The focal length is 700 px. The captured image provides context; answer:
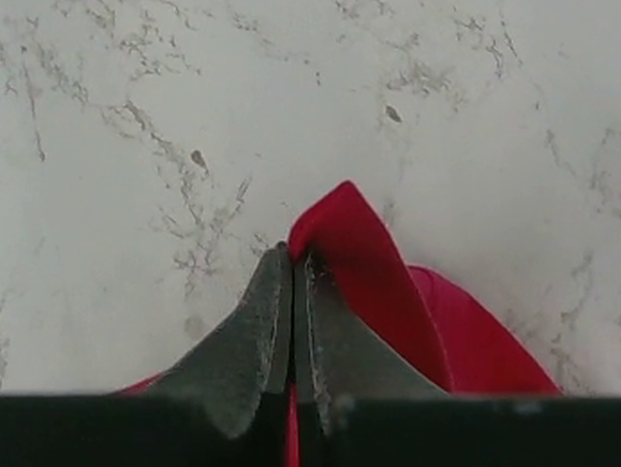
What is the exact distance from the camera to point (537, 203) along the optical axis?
0.386 m

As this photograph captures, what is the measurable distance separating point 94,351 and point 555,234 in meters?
0.284

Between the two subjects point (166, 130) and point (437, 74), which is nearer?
point (437, 74)

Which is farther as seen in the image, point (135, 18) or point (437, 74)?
point (135, 18)

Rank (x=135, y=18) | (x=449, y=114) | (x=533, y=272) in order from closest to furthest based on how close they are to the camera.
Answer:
(x=533, y=272) < (x=449, y=114) < (x=135, y=18)

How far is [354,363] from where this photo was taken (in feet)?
0.295

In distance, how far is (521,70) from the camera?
1.326 feet

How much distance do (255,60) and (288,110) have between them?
45 millimetres

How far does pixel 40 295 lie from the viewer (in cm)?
46.3

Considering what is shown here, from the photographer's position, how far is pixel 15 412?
0.035 meters

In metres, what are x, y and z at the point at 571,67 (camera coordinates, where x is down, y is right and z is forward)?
(-0.095, 0.150, 0.396)

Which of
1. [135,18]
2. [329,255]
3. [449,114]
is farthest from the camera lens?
[135,18]

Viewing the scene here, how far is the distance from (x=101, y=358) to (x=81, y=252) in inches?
2.79

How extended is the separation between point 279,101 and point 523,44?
153mm

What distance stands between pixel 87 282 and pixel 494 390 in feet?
0.850

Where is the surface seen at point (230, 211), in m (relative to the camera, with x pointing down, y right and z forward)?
(-0.014, -0.050, 0.437)

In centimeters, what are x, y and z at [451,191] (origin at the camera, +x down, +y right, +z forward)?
(-2.5, 8.0, 40.1)

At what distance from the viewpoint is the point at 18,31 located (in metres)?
0.521

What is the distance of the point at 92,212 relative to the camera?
46.5 cm

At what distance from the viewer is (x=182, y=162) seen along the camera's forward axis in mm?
455

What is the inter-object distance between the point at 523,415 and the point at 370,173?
1.266ft

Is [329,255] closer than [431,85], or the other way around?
[329,255]

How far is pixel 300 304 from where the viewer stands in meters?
0.114
